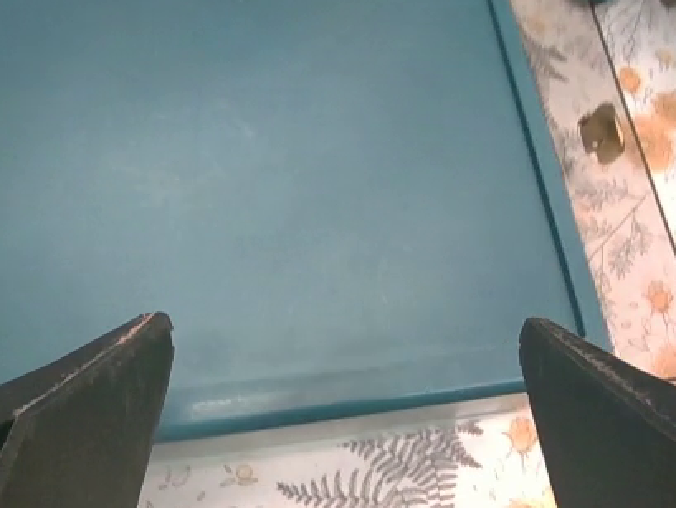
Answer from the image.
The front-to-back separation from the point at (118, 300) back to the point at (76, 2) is 3.5 centimetres.
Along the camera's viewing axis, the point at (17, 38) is 22.9 centimetres out.
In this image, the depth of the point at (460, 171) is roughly 24.1 centimetres.
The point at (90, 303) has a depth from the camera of 20.1 centimetres.
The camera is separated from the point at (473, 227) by 23.3 centimetres.
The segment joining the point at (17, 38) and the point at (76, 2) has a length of 2.5 centimetres.
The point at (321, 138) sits 23.6 centimetres from the camera.
